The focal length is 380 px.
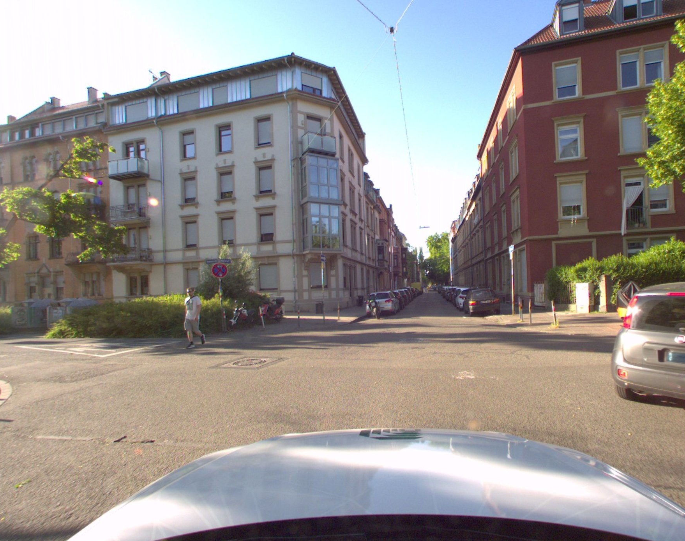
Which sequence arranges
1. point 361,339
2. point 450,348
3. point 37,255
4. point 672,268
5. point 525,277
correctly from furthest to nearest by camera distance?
1. point 37,255
2. point 525,277
3. point 672,268
4. point 361,339
5. point 450,348

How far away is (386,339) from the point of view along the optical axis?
1141 cm

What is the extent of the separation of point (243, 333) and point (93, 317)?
7.10 metres

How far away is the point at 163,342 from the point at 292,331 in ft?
15.4

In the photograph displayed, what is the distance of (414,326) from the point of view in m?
15.2

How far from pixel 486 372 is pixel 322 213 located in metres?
20.1

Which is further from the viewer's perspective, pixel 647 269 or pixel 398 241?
pixel 398 241

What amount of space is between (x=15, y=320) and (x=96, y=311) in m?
5.80

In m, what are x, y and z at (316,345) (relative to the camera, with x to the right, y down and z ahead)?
(-0.68, 2.09, 10.76)

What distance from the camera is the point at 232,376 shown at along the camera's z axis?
7.31 meters

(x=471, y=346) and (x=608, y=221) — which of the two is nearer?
(x=471, y=346)

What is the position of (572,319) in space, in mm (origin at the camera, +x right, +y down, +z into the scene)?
(9383, 1942, 14261)

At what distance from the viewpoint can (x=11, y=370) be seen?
9.84m

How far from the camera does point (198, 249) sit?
28.9 meters

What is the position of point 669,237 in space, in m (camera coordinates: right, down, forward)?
(16.89, -1.68, 17.68)

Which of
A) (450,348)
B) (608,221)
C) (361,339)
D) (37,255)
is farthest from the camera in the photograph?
(37,255)

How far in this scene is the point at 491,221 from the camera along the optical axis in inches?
1280

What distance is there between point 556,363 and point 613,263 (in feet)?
38.3

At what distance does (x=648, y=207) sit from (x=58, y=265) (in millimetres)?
42683

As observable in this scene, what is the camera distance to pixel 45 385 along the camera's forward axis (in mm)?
7930

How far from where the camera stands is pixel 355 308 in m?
30.3

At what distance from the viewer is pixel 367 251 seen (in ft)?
131
